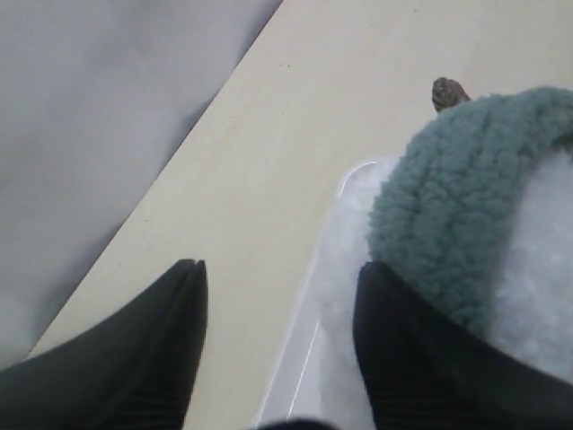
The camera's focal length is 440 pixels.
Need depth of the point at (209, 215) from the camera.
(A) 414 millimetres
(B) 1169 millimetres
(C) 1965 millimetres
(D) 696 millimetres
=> (A) 414 millimetres
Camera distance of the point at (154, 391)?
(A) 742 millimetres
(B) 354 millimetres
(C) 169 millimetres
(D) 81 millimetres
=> (D) 81 millimetres
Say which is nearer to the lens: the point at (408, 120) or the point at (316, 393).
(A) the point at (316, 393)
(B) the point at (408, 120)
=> (A) the point at (316, 393)
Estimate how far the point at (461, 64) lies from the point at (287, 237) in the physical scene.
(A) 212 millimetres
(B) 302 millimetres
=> (A) 212 millimetres
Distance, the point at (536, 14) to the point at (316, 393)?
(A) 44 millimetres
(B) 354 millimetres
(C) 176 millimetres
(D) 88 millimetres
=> (B) 354 millimetres
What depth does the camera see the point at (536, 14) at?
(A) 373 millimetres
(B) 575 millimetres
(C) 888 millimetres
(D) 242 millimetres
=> (A) 373 millimetres
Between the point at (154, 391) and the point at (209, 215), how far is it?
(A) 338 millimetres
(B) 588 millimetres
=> (A) 338 millimetres
